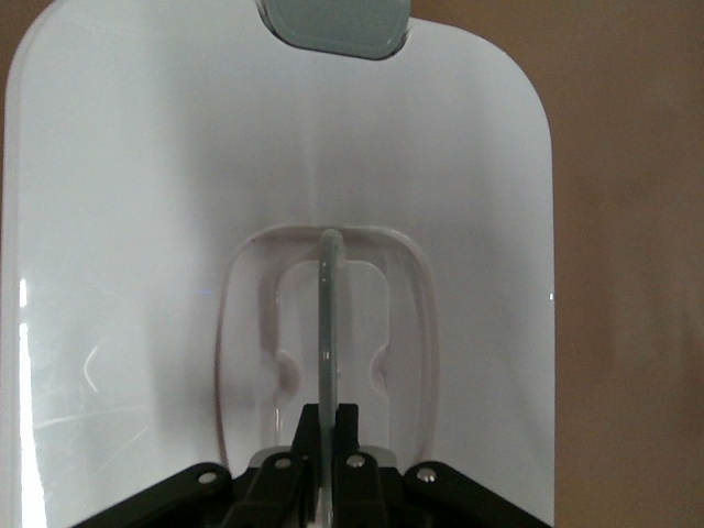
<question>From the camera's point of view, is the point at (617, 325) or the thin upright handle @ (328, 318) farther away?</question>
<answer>Looks like the point at (617, 325).</answer>
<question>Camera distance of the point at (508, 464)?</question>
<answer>25.4 cm, roughly.</answer>
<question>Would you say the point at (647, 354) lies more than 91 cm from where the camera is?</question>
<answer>No.</answer>
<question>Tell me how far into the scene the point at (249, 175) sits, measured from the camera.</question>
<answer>It's 22.4 cm away.</answer>
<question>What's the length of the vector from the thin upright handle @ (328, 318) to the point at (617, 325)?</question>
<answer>Best guess: 34.5 cm.</answer>
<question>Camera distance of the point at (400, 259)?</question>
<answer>It's 25.0 cm away.</answer>
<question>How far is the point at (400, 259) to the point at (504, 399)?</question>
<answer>Roughly 10.7 cm.</answer>
